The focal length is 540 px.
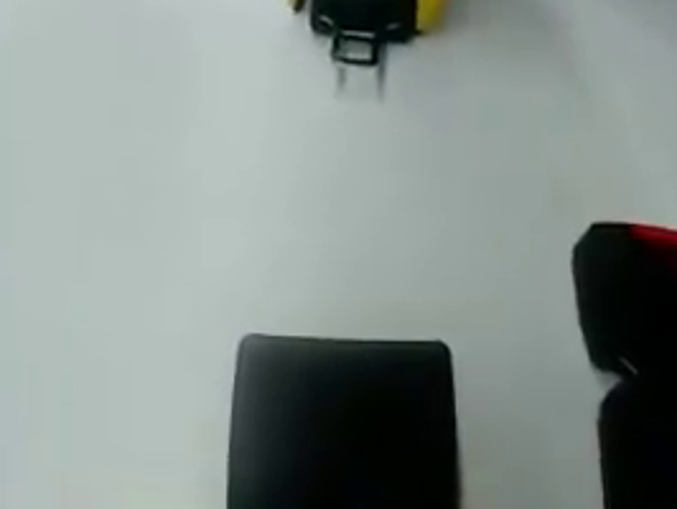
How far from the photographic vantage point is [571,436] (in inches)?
5.55

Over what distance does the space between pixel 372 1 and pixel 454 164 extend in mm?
103

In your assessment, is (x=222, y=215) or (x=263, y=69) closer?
(x=222, y=215)

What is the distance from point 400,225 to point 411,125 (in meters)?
0.053

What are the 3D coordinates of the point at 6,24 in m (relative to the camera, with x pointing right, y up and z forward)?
(-0.198, 0.143, 0.259)

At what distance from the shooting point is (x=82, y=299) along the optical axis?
15.5cm

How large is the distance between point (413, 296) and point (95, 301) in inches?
3.91

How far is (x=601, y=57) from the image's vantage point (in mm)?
268

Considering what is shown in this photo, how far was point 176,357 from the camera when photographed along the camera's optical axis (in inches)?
5.79

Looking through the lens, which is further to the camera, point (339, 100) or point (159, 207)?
point (339, 100)

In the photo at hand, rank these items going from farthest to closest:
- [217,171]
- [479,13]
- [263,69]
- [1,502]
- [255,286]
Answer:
[479,13] > [263,69] > [217,171] > [255,286] > [1,502]

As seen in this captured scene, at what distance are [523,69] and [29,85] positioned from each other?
0.791ft

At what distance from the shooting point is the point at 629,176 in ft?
0.686

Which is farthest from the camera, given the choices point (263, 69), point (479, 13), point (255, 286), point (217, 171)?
point (479, 13)

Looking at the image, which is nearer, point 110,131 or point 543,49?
point 110,131

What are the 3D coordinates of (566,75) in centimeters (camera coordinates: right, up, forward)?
(11.7, 9.4, 25.0)

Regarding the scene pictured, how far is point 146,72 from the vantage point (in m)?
0.225

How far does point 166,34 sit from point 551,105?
0.620 feet

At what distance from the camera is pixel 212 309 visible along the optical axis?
0.157 m

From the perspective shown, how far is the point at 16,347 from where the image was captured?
14.3cm

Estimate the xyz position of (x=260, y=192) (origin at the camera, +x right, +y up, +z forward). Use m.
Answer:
(-0.027, 0.022, 0.186)

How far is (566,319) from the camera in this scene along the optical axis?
0.540 feet

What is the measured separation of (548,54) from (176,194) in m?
0.206
